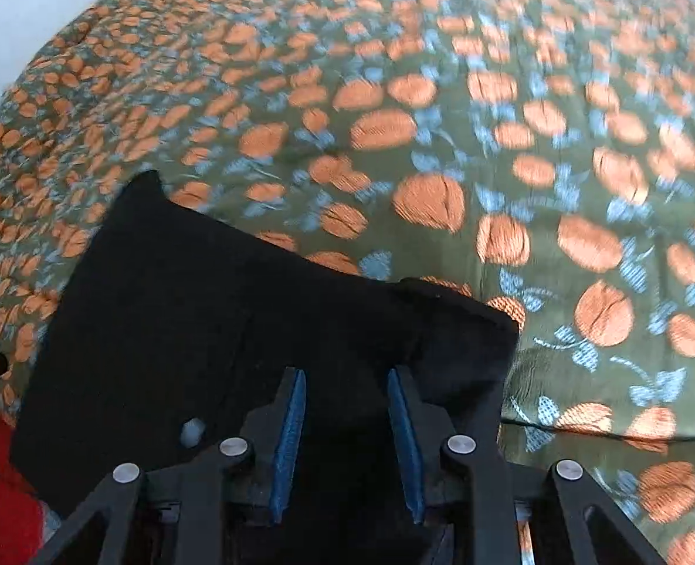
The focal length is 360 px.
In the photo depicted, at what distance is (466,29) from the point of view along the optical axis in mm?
329

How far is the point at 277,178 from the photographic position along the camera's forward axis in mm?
276

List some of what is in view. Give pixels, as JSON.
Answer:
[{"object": "pants", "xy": [221, 304]}]

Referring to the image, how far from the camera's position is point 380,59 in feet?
1.081

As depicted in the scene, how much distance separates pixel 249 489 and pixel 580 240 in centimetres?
21.2

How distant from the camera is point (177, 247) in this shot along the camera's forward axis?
0.202 metres

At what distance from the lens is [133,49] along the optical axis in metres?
0.665

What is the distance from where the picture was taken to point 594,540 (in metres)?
0.044

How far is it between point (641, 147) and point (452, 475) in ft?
0.976

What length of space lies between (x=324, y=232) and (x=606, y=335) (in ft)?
0.593

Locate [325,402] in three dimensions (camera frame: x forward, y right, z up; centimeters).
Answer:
(13.9, -0.9, -4.8)

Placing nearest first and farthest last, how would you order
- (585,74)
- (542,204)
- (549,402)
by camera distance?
(549,402)
(542,204)
(585,74)

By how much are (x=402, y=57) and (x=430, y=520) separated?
1.276 ft

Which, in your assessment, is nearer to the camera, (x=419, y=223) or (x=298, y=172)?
(x=419, y=223)

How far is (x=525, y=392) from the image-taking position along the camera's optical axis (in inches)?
6.03

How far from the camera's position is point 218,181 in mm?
296

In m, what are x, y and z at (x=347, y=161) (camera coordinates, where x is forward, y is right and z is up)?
(0.265, 0.000, 0.092)

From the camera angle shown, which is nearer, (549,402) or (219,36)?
(549,402)
